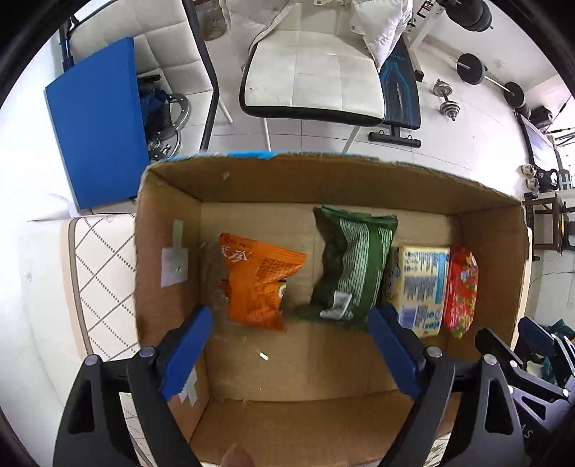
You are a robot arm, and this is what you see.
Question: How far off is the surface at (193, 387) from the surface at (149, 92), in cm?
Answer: 68.8 cm.

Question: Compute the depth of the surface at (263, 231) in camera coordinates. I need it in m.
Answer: 0.223 m.

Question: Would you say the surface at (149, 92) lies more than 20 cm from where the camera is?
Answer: Yep.

